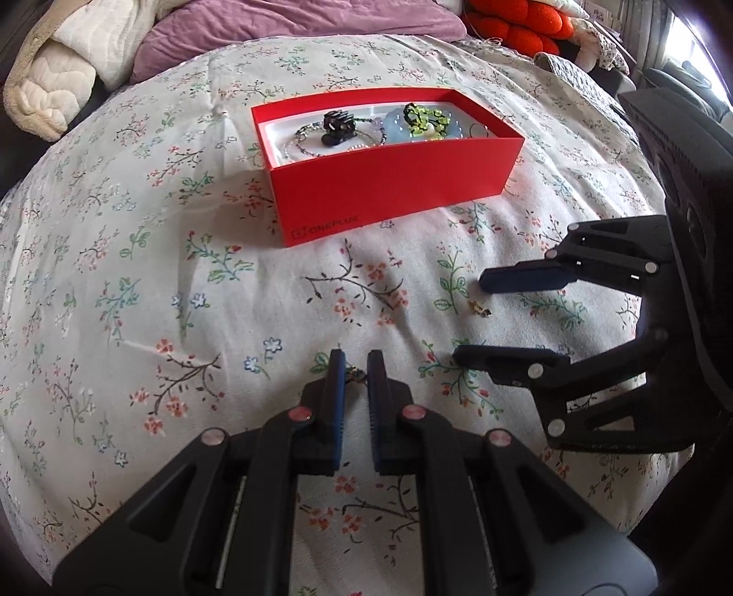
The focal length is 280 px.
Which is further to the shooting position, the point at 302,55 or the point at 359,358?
the point at 302,55

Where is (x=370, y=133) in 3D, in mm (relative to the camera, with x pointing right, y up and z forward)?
(11, 107, 174)

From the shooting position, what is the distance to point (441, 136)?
0.573 ft

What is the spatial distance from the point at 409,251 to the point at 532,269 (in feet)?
0.239

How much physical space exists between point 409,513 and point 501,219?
0.629 ft

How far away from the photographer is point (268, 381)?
0.401ft

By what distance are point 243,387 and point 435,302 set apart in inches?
4.29

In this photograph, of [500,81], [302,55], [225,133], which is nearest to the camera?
[225,133]

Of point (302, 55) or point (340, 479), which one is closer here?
point (340, 479)

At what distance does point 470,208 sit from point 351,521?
0.671 ft

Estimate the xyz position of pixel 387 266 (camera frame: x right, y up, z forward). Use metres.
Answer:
(0.019, 0.012, 0.158)

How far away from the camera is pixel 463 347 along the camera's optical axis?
0.131 metres

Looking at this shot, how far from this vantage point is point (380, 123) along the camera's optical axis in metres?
0.175

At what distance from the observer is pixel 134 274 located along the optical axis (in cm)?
14.4

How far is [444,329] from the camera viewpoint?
0.143 meters

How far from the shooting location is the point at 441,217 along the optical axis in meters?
0.181

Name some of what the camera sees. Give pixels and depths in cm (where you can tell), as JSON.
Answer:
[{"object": "purple quilt", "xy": [293, 23]}, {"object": "cream blanket", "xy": [60, 77]}, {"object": "long red cardboard box", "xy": [390, 193], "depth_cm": 15.9}, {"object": "small gold earring", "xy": [479, 311], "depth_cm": 14.9}, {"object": "thin beaded chain", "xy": [302, 139]}]
